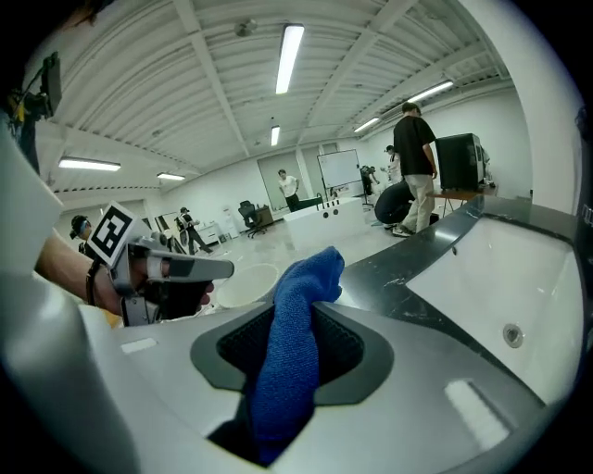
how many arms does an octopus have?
an octopus has eight arms.
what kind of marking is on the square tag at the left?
it has a blocky black and white pattern, like a fiducial marker.
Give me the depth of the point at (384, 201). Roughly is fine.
185 centimetres from the camera.
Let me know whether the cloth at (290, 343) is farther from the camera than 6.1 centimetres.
yes
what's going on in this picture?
a wide fisheye view shows a gripper holding a blue cloth next to a sink, with several people standing or crouching around a big white room.
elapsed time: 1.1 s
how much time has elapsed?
1.1 seconds have elapsed.
